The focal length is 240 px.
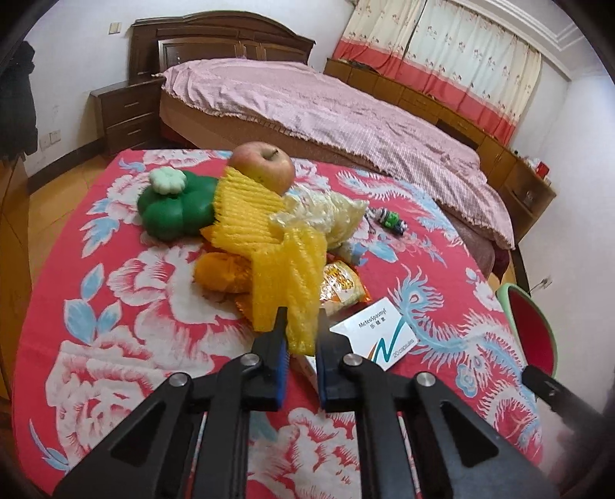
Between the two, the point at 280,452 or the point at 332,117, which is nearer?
the point at 280,452

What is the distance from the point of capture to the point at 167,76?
951 mm

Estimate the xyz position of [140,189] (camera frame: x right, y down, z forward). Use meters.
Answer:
(-0.199, -0.079, 0.228)

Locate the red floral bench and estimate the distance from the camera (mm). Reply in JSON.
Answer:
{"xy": [127, 292], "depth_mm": 149}

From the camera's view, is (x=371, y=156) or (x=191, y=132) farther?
(x=191, y=132)

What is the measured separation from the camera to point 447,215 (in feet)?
2.044

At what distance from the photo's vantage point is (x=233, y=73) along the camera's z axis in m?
1.108

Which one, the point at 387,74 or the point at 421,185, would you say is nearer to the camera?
the point at 421,185

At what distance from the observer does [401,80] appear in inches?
89.84

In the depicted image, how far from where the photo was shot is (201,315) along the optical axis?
15.8 cm

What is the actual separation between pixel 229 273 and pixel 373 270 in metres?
0.143

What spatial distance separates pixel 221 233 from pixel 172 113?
1.363 metres

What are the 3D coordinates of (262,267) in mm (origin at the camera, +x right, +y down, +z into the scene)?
(-25, 8, 136)

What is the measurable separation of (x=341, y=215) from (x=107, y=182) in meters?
0.299

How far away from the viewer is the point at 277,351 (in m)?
0.082

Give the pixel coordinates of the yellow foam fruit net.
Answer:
(286, 284)

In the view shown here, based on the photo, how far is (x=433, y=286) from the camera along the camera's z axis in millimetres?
240

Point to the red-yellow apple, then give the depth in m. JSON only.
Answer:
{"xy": [263, 165], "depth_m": 0.210}

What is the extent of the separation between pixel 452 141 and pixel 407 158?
1.299m

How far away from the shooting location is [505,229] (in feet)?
1.859

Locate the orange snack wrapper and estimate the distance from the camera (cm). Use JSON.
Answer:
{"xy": [342, 284], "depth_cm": 18.2}
